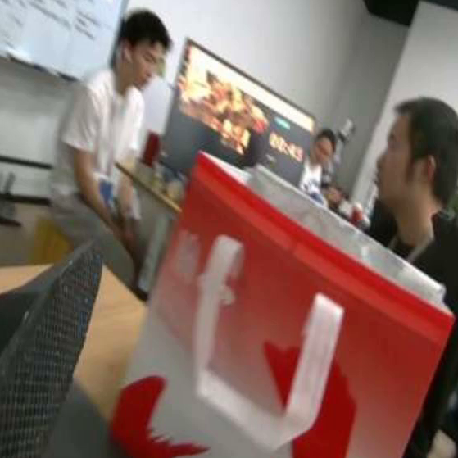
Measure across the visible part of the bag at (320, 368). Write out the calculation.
Physical span ≈ 29.2 cm
Edge pixels: (149, 311), (421, 402)
Span in the image = √((421 - 149)² + (402 - 311)²) = 287 px
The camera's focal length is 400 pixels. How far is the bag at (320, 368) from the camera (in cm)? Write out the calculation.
Depth = focal length × physical span / span in the image = 400 × 29.2 / 287 = 40.7 cm
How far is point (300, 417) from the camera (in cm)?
32.1
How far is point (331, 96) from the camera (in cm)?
582.8
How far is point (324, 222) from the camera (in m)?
0.555
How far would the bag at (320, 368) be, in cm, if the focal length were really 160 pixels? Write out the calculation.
Depth = focal length × physical span / span in the image = 160 × 29.2 / 287 = 16.3 cm
